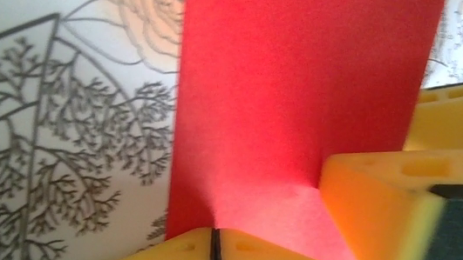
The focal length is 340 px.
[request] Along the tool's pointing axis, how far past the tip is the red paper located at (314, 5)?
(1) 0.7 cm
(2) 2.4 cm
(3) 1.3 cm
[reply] 2
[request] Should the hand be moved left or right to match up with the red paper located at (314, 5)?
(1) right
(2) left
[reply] 1
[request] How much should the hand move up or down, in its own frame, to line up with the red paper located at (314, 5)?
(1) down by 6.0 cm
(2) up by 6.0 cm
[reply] 2
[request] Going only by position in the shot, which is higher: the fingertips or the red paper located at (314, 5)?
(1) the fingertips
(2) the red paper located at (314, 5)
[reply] 2
